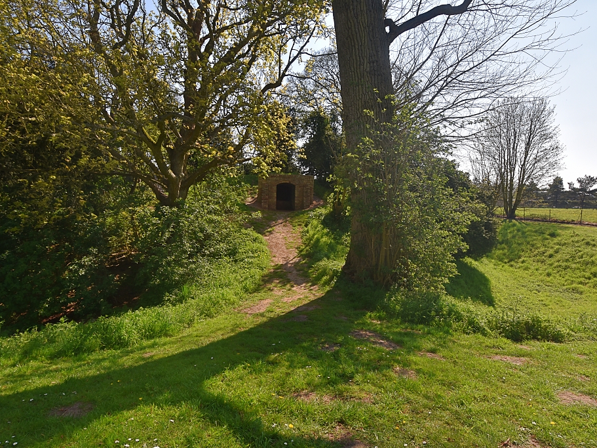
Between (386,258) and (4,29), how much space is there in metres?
10.1

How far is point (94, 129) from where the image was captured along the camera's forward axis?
911cm

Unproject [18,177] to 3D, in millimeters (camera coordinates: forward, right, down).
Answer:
(9870, -7844, -1308)

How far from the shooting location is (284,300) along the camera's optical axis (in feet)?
28.8

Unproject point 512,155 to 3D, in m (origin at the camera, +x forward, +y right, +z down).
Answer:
(27.92, 17.71, -5.65)

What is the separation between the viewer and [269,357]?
4.87 metres

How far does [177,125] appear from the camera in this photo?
10.7 metres

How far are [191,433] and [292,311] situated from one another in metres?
4.68

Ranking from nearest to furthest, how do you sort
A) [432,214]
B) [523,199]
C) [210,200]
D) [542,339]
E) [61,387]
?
1. [61,387]
2. [542,339]
3. [432,214]
4. [210,200]
5. [523,199]

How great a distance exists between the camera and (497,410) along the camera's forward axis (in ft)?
11.1

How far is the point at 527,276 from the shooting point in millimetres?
16879

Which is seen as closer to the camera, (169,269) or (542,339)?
(542,339)

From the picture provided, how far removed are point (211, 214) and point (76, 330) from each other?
5.90 meters

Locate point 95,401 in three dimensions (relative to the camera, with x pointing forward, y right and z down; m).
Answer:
(3.75, -2.18, 1.90)

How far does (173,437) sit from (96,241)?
8.55 m

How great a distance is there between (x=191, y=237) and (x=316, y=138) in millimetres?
17143

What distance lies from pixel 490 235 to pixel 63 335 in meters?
20.0

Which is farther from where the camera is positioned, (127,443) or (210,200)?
(210,200)

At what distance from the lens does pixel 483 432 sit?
9.93 feet

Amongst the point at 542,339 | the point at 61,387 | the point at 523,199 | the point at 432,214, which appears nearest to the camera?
the point at 61,387

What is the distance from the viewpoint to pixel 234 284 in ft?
33.0

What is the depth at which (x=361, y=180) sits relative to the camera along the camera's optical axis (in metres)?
8.37
